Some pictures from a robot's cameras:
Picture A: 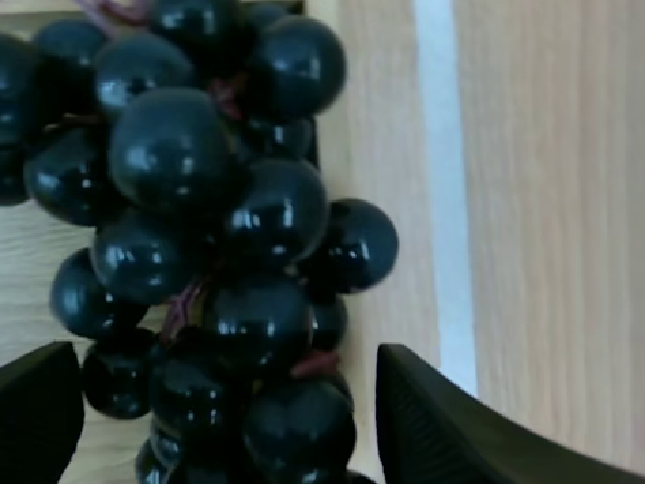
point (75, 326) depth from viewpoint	10.9 cm
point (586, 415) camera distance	18.5 cm
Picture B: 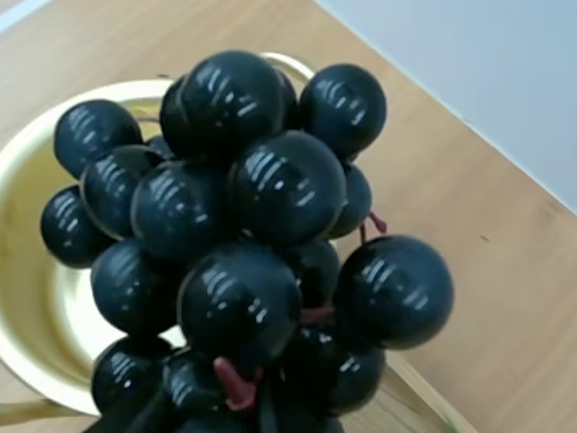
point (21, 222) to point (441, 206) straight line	23.5 cm
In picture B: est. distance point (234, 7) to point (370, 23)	9.4 cm
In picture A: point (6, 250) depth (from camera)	13.3 cm
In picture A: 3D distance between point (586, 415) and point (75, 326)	16.5 cm
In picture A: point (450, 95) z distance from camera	16.0 cm
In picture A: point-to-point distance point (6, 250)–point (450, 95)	13.4 cm
